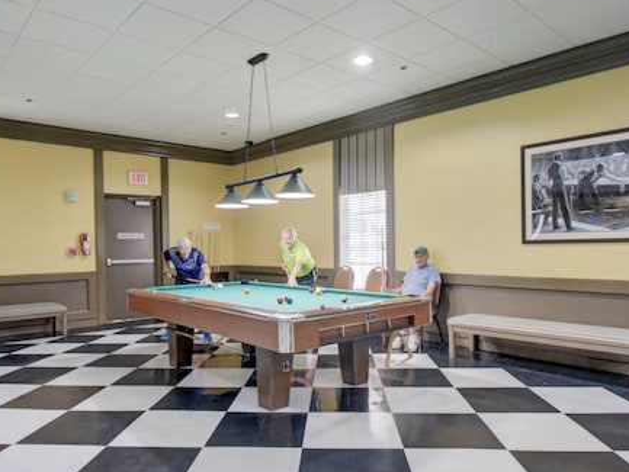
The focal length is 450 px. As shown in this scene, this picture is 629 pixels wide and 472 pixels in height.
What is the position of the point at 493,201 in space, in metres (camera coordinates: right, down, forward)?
(1.86, -0.36, 4.73)

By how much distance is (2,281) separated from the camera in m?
5.87

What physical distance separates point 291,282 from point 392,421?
8.20 feet

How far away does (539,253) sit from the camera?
4.41 meters

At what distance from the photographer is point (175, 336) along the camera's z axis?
4.25 meters

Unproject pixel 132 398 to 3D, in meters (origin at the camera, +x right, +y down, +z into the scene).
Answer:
(-1.41, 1.26, 3.48)

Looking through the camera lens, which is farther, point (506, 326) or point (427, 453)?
point (506, 326)

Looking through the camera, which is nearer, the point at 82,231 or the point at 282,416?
the point at 282,416

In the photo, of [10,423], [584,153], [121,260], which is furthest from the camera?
[121,260]

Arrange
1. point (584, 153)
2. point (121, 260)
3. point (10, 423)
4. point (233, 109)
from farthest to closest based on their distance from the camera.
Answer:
point (121, 260) > point (233, 109) > point (584, 153) > point (10, 423)

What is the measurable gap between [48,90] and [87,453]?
3.94 m

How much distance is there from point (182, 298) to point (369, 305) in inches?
61.0

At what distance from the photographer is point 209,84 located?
15.7 feet

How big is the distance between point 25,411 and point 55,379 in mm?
792

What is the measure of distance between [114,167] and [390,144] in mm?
4190

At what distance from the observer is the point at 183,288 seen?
4.76 metres

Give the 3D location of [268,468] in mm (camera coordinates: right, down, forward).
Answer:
(-249, 1241, 2394)

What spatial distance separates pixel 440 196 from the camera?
16.9ft

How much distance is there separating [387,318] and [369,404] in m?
0.65

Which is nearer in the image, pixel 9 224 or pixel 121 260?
pixel 9 224

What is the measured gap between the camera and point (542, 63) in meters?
4.30

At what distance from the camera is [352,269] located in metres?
5.91

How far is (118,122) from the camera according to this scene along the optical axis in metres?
6.20
